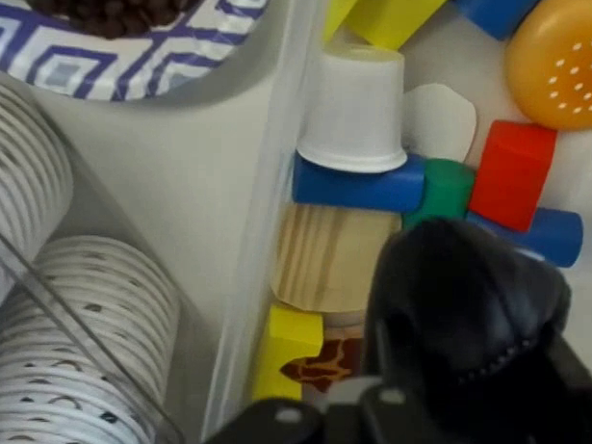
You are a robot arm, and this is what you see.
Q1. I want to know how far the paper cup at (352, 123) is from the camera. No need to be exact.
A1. 30 cm.

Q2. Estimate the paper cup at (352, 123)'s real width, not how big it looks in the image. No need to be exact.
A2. 4 cm.

